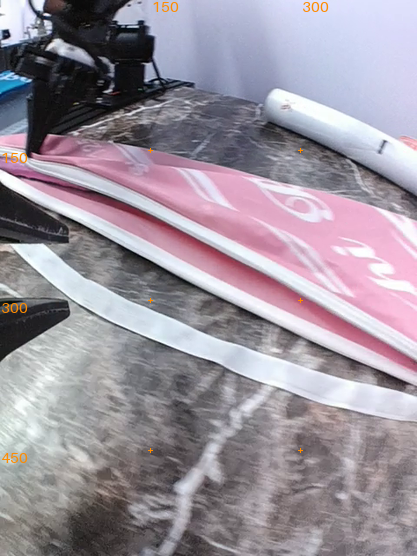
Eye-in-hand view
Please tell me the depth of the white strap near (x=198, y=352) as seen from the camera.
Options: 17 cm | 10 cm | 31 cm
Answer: 17 cm
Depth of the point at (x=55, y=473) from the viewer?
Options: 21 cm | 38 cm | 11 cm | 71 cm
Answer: 11 cm
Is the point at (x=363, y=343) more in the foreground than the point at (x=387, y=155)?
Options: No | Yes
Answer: Yes
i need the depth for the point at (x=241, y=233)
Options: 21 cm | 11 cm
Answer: 21 cm
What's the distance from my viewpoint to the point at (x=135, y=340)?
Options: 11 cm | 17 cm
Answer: 17 cm
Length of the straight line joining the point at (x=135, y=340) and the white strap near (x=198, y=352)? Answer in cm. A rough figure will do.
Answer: 4 cm
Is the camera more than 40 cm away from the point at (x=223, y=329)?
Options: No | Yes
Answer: No
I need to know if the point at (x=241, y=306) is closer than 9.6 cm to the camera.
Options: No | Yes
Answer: No
